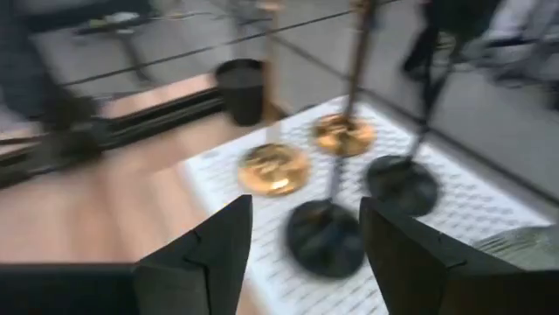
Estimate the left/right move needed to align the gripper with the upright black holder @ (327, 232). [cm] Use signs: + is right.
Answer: 2.6
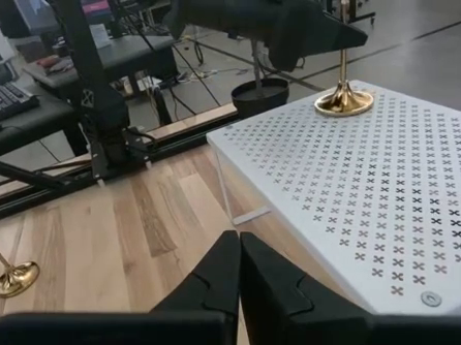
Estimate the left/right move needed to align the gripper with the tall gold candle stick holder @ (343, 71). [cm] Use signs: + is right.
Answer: 15.1
